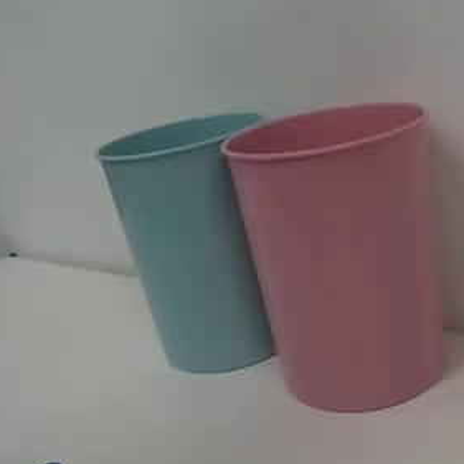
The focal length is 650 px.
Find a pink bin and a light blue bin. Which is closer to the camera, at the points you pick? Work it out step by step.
Pink bin: at (342, 230), depth ≈ 46.9 cm
Light blue bin: at (177, 205), depth ≈ 56.1 cm
Comparison: 46.9 < 56.1
Closer: pink bin
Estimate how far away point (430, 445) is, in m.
0.48
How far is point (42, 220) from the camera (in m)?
1.03
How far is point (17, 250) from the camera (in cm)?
112.4
